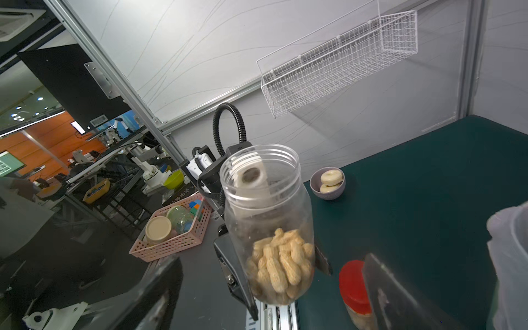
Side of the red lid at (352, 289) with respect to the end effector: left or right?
right
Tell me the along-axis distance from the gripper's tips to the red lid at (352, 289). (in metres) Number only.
0.125
